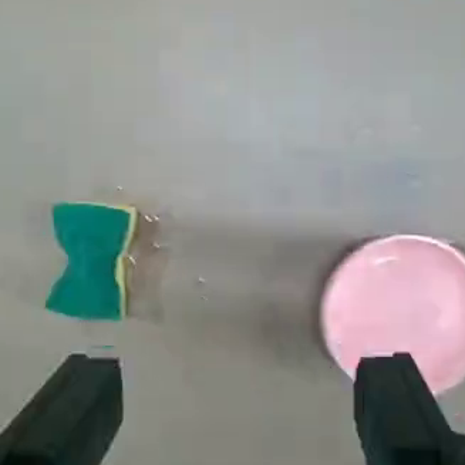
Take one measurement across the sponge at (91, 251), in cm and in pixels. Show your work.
Real size ≈ 10.6 cm
Edges: (87, 319), (95, 204)
Apparent size = sqrt((95 - 87)^2 + (319 - 204)^2) = 115 px
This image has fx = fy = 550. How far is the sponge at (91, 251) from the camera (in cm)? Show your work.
Depth = focal length * real size / apparent size = 550 * 10.6 / 115 = 50.7 cm
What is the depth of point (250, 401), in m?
0.509
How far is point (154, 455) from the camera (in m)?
0.515
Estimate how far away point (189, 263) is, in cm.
50.3
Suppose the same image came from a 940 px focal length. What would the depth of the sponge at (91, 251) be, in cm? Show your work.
Depth = focal length * real size / apparent size = 940 * 10.6 / 115 = 86.6 cm
